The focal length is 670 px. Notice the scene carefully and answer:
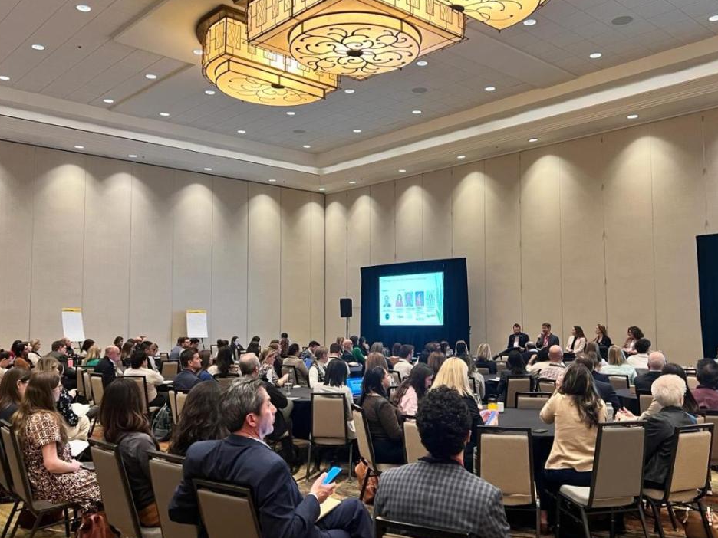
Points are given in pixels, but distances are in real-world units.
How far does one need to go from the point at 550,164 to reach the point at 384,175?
4.77 meters

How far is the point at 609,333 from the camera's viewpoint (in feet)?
42.7

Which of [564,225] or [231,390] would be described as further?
[564,225]

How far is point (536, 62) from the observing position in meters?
11.4

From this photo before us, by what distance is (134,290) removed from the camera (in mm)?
16059

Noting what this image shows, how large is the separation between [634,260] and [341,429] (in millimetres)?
8319

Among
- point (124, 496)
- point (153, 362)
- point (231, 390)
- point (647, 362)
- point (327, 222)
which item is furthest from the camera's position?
point (327, 222)

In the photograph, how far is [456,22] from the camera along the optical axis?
815 cm

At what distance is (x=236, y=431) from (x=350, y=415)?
395cm

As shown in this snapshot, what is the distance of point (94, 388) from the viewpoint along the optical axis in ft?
29.4

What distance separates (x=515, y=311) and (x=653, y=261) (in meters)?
3.25

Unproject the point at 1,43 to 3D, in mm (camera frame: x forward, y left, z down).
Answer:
(10829, 5729, -3627)

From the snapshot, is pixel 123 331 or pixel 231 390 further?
pixel 123 331

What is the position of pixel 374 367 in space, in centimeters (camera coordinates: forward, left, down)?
(544, -13, 80)

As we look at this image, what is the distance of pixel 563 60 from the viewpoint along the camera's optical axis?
11.4 m

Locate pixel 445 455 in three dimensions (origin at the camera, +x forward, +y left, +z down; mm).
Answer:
(2404, -312, 675)

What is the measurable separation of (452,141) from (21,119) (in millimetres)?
8994

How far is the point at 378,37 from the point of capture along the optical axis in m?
7.99

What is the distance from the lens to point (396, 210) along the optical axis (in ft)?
57.7

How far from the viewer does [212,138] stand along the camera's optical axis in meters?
16.1

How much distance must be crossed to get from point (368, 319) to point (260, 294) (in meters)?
3.05

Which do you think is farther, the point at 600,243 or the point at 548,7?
the point at 600,243

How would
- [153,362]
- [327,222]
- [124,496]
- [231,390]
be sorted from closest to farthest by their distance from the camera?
[231,390] → [124,496] → [153,362] → [327,222]
